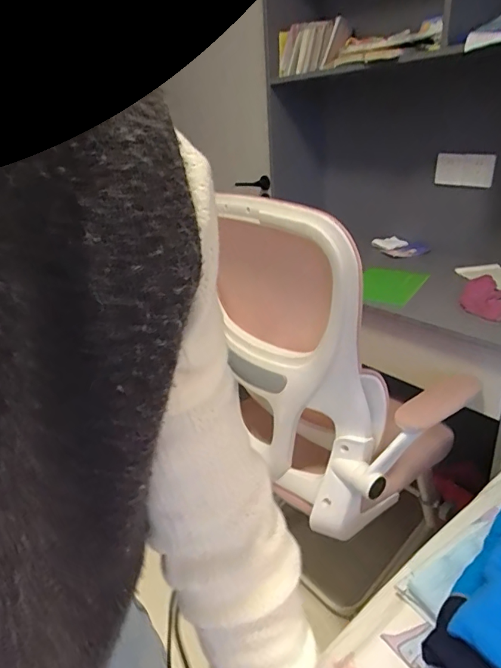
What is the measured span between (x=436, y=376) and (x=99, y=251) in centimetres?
95.8

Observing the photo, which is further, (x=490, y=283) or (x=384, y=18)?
(x=384, y=18)

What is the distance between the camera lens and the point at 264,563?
29.5cm

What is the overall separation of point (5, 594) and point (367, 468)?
72.1cm

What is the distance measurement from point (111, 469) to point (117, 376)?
0.06 m

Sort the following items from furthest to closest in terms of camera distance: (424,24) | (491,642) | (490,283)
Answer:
(424,24)
(490,283)
(491,642)

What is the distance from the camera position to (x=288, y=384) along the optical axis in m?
0.84

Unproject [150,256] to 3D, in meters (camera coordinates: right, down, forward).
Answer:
(-0.042, -0.032, 0.192)

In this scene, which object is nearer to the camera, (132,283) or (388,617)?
(132,283)

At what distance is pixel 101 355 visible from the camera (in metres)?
0.20

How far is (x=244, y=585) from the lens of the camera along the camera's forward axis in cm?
29.3

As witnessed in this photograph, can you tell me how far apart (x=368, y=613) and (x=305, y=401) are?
0.34m

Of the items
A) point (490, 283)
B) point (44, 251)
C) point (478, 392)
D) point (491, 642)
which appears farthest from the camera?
point (490, 283)

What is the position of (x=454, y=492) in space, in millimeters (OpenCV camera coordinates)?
(598, 463, 1340)

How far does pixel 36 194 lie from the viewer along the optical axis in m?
0.17

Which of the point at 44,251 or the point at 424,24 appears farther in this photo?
the point at 424,24

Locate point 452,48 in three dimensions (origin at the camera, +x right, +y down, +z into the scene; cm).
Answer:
(43.5, -61.5, 98.3)

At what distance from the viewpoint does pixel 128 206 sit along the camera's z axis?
18.5 cm

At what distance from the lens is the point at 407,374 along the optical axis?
1077mm

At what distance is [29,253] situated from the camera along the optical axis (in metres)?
0.17

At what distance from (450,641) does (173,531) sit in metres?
0.48

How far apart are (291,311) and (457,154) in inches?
31.97

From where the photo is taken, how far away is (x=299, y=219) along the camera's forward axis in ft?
2.29
